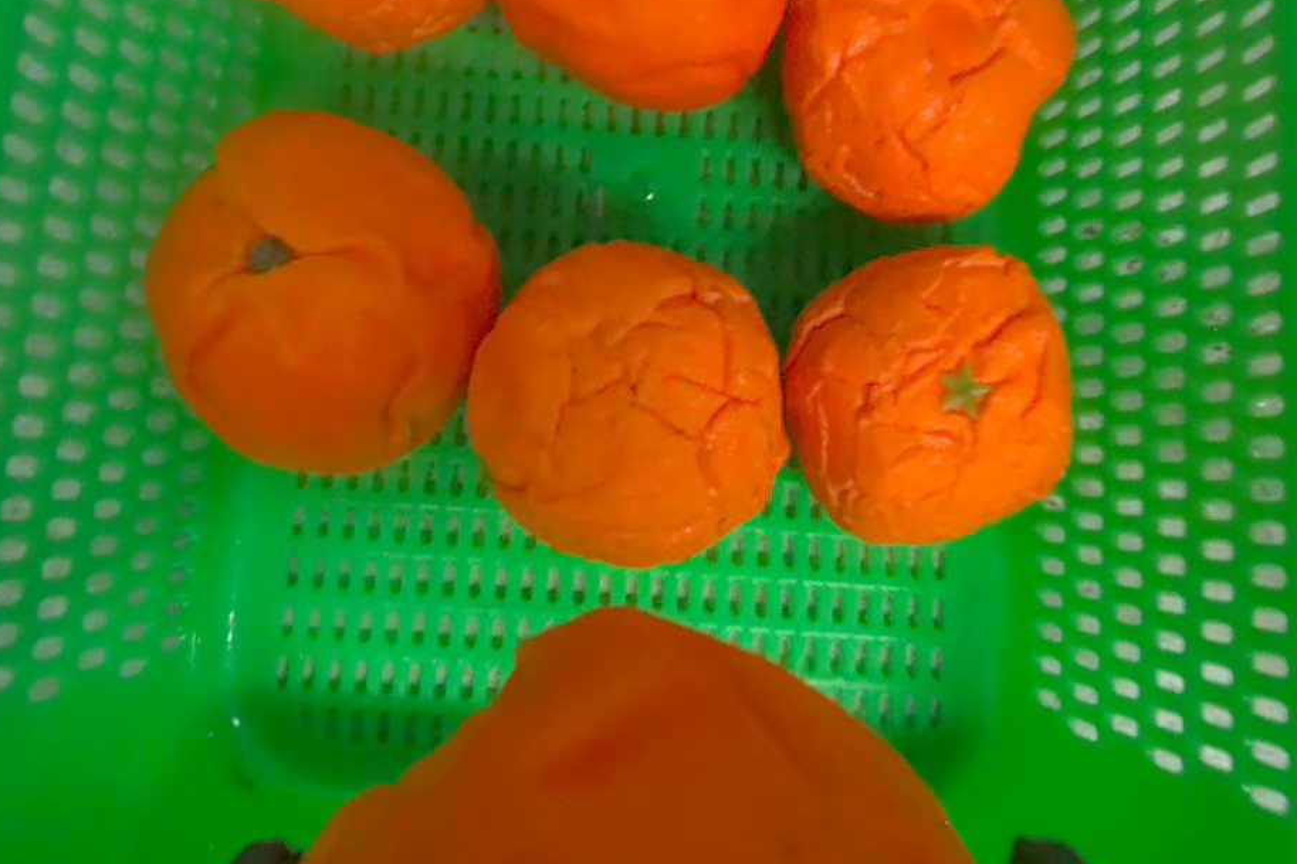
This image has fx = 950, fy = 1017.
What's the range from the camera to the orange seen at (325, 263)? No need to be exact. 7 inches
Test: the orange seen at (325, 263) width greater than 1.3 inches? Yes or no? yes
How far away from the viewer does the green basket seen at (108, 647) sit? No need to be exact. 8 inches
